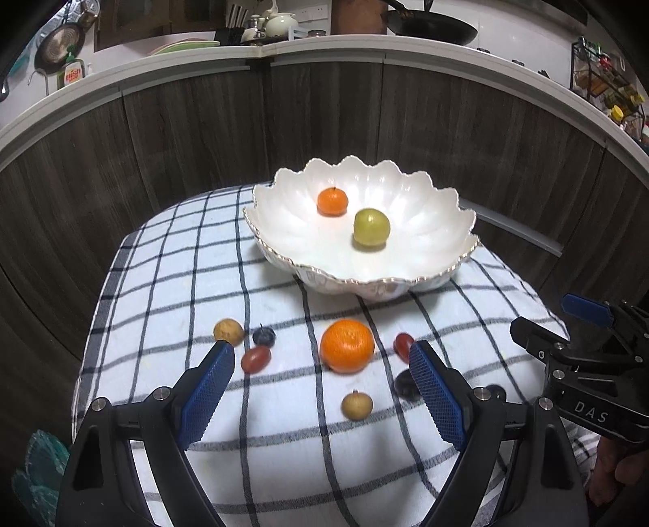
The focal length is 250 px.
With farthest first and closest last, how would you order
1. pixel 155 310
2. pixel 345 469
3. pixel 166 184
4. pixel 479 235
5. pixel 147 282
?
pixel 479 235 > pixel 166 184 > pixel 147 282 > pixel 155 310 > pixel 345 469

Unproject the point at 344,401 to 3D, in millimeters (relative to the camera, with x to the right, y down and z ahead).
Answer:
(17, 94, 169)

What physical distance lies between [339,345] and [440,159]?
54.4cm

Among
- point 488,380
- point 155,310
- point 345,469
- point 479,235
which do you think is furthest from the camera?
point 479,235

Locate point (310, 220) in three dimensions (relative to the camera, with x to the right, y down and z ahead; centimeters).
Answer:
(-1.6, -8.0, 35.5)

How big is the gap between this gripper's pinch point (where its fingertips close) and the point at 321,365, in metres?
0.085

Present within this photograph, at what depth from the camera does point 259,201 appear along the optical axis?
301mm

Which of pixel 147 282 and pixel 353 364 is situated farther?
pixel 147 282

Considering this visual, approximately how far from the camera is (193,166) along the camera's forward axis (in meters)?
0.542

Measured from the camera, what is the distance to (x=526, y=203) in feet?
1.442

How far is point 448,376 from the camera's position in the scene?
0.263 feet

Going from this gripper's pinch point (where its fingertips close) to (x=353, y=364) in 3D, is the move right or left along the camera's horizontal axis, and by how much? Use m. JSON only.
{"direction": "right", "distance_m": 0.025}

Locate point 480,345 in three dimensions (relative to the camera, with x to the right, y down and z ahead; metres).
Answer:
(0.160, 0.071, 0.207)

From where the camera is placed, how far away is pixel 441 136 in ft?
1.547

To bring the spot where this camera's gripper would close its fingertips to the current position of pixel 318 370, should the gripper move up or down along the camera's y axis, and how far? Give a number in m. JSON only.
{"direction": "down", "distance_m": 0.046}

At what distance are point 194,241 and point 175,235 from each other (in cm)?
4.7

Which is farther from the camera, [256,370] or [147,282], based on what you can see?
[147,282]

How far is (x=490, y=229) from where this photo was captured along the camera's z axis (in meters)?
0.541

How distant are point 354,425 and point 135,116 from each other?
0.640 meters

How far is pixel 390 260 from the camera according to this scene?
0.957 feet

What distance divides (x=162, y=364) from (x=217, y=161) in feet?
1.950

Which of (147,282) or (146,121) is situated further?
(146,121)

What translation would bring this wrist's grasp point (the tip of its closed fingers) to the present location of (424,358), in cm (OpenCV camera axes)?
(4.4, 0.0, -3.5)

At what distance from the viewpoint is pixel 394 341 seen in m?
0.221

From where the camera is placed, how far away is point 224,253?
1.025ft

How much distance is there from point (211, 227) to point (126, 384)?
26.1cm

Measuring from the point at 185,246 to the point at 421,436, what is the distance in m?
0.363
